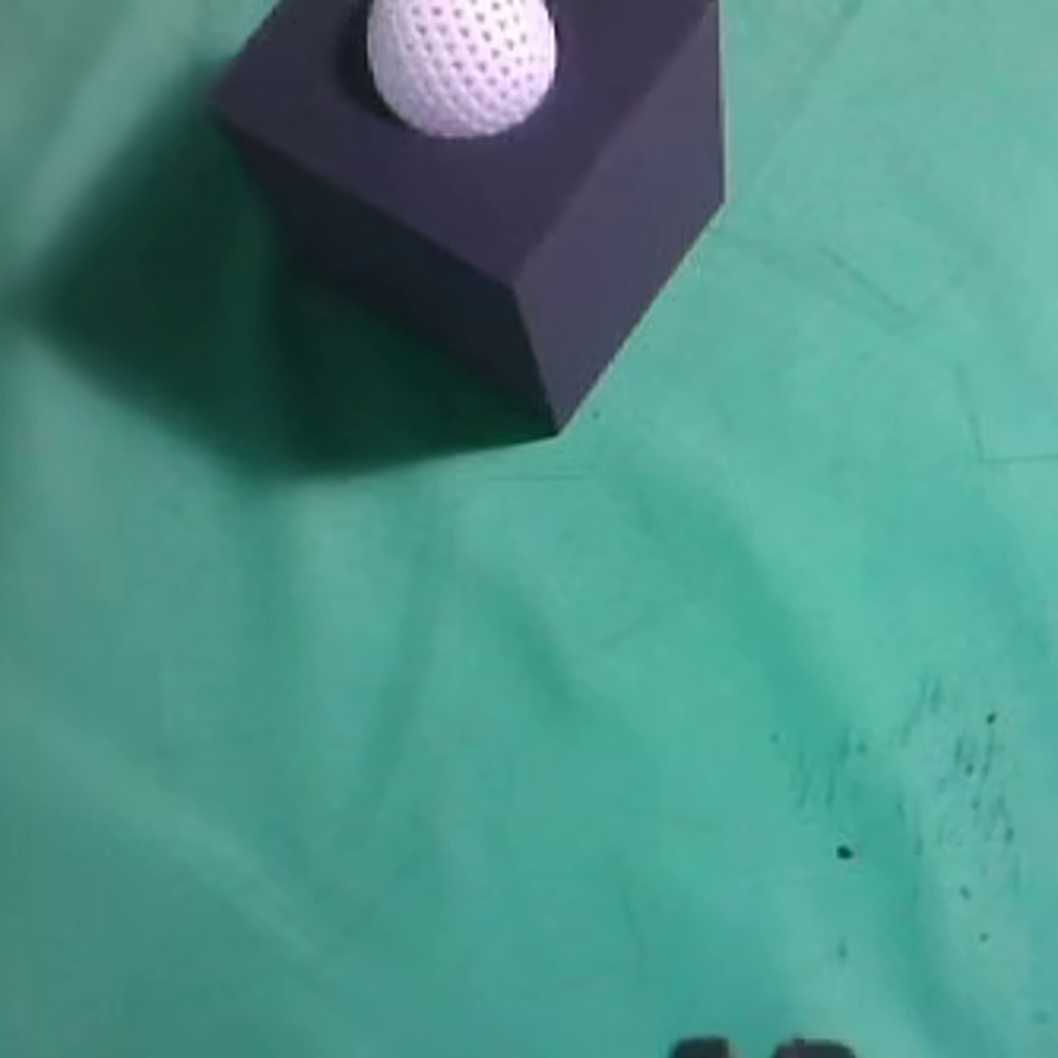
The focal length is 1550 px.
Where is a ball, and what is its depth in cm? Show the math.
Position in the image: (464, 61)
Edge pixels: (372, 69), (555, 69)
Size in pixels = 555 - 372 = 183 px
True size: about 3.9 cm
Distance = focal length * true size / size in pixels = 1550 * 3.9 / 183 = 33.0 cm
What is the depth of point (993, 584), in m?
0.40
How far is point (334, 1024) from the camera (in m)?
0.38
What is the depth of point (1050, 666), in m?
0.40
